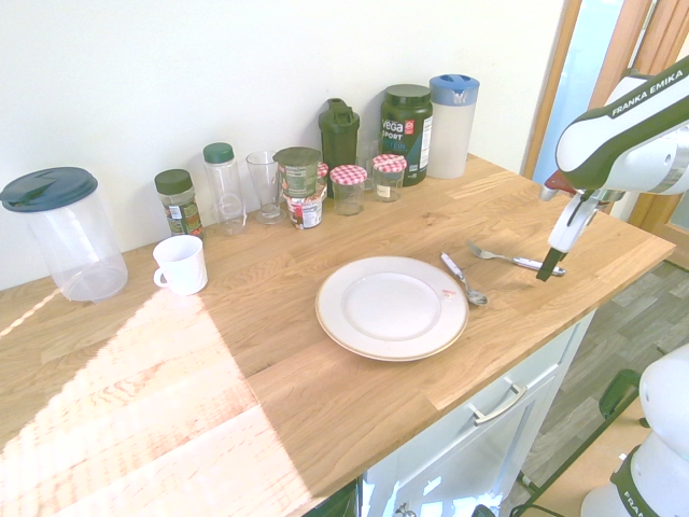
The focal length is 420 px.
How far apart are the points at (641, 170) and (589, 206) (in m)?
0.12
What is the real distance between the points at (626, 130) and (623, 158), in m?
0.04
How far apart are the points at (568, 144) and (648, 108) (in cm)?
10.4
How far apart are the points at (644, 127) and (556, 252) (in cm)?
29.7
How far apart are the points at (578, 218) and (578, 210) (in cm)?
1.1
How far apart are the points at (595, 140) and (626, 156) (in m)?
0.04
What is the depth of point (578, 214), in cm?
63.4
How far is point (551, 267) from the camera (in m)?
0.74
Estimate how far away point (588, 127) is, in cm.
52.1
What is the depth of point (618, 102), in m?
0.49
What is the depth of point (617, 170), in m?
0.52
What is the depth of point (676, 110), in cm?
41.8
